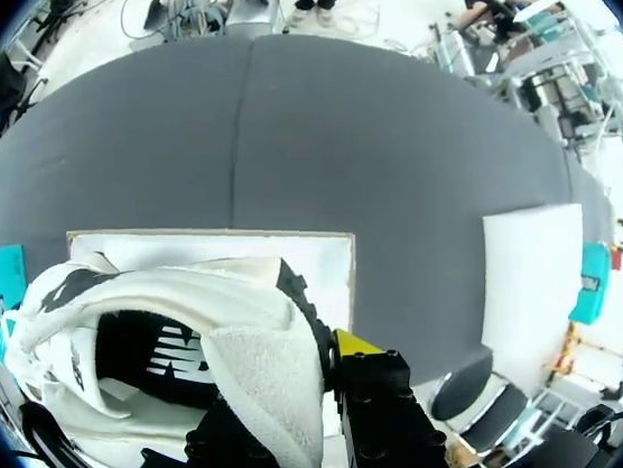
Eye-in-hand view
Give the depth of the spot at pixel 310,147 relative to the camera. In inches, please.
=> 13.2 in
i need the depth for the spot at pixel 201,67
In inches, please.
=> 11.8 in
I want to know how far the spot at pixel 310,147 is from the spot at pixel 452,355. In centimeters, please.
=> 49.5 cm
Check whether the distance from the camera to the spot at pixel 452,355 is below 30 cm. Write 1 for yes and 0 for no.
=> 0
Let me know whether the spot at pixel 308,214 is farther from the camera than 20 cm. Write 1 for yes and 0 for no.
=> 1
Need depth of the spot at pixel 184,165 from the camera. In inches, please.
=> 12.0 in
